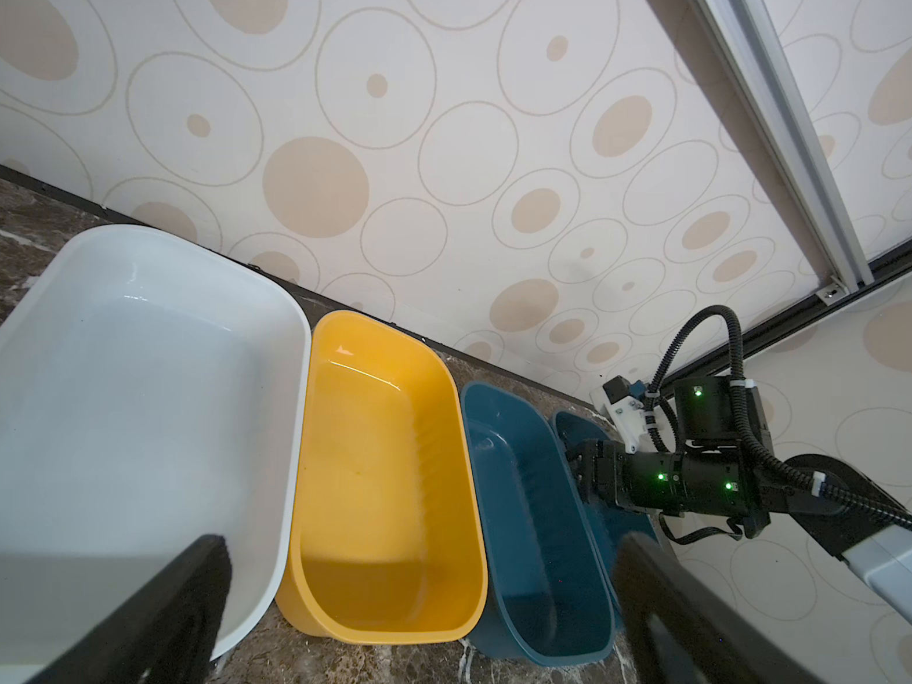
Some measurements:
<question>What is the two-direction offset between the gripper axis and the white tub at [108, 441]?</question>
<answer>Left: 8.0 inches; down: 3.3 inches.</answer>
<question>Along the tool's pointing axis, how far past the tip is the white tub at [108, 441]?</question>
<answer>5.3 inches.</answer>
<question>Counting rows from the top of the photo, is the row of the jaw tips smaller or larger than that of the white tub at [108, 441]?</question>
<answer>Larger.</answer>
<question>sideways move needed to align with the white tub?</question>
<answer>Left: 8.0 inches.</answer>
